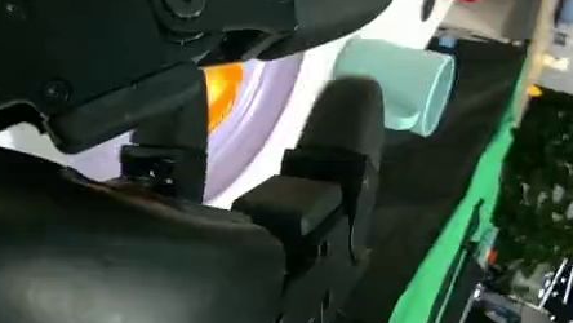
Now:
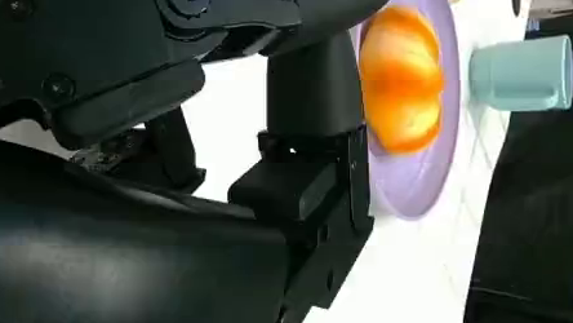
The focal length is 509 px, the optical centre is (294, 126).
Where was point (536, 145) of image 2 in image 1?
[406, 160]
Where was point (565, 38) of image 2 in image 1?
[449, 58]
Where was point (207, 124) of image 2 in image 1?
out of view
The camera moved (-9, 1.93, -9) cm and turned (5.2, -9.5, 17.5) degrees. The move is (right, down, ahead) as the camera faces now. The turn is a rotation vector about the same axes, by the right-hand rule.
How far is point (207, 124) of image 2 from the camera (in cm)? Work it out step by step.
Match in image 1: out of view, so can't triangulate
Estimated depth ≈ 22.8 cm
